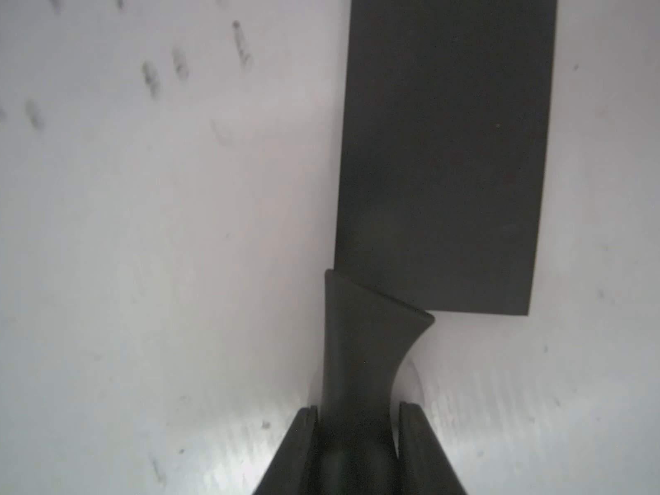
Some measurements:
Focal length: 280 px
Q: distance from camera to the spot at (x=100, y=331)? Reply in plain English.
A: Along the camera's viewing axis, the spot at (x=100, y=331) is 93 millimeters out.
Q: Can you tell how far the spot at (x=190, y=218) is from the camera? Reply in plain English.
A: The spot at (x=190, y=218) lies at roughly 93 millimeters from the camera.
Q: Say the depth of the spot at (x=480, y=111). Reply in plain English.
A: The range from the camera to the spot at (x=480, y=111) is 92 millimeters.
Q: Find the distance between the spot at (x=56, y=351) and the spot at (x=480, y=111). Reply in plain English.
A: As the crow flies, the spot at (x=56, y=351) to the spot at (x=480, y=111) is 162 millimeters.
